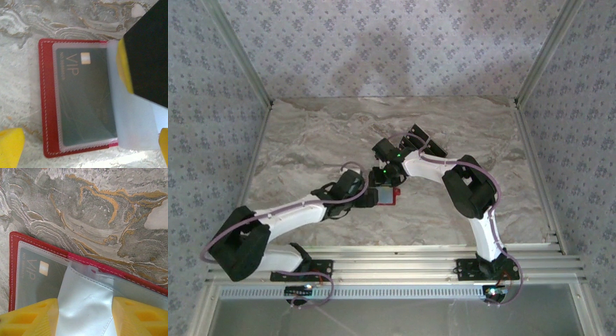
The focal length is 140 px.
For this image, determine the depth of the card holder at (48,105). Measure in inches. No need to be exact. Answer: It's 5 inches away.
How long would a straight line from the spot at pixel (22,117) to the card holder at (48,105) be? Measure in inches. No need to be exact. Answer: About 1 inch apart.
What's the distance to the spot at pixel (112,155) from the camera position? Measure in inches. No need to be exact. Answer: 5 inches, roughly.
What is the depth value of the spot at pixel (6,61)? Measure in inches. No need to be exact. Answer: Close to 5 inches.
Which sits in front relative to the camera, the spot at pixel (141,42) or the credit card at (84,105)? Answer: The spot at pixel (141,42) is closest.
